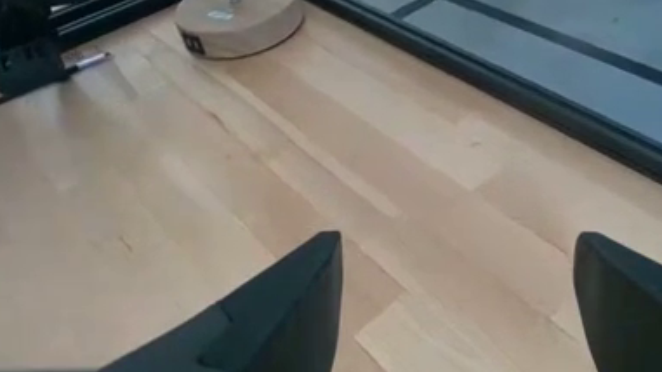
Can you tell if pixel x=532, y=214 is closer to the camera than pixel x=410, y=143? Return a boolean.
True
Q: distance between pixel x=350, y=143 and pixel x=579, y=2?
Around 82.3 inches.
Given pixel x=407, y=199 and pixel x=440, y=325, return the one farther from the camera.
Pixel x=407, y=199.
